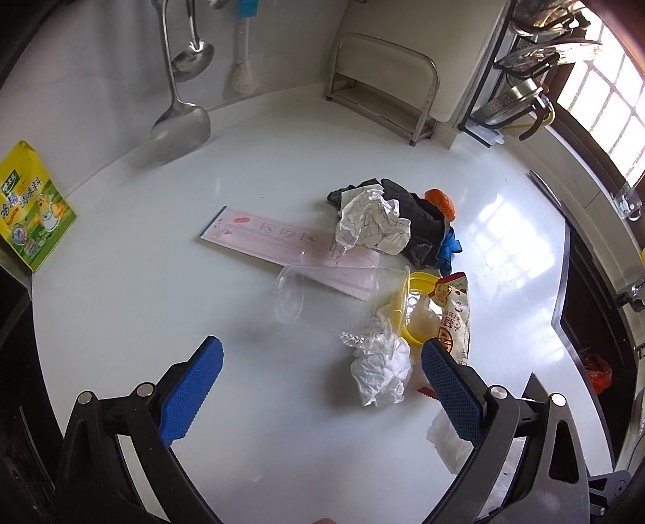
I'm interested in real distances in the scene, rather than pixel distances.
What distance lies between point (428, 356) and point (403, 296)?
11.1 centimetres

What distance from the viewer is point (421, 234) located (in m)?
0.240

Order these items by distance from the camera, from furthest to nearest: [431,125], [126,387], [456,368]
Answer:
[431,125]
[126,387]
[456,368]

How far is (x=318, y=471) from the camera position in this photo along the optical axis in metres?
0.153

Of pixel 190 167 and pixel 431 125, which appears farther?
pixel 431 125

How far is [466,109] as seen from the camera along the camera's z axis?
341mm

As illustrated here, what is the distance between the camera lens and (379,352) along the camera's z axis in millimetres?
180

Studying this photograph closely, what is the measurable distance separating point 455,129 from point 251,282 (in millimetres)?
466

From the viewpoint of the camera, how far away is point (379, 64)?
12.52 inches

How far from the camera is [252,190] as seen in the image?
0.286m

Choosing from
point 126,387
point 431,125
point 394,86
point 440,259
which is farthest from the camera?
point 431,125

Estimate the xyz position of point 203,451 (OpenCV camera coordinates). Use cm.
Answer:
(-10.0, 15.3, 14.7)

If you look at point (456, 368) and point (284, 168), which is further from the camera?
point (284, 168)

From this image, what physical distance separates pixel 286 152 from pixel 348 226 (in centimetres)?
18.9

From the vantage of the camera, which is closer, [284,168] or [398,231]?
[398,231]

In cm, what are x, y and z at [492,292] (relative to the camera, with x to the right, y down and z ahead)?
(21.3, 2.8, 25.7)

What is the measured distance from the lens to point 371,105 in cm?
40.8

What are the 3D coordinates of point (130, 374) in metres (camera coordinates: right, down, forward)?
(-0.181, 0.100, 0.166)

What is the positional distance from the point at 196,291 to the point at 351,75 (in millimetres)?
467

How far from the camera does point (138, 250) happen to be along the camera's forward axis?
0.228m

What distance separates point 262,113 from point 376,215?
0.331 meters

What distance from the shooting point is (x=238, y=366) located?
19.0 cm

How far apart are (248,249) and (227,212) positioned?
2.44 inches
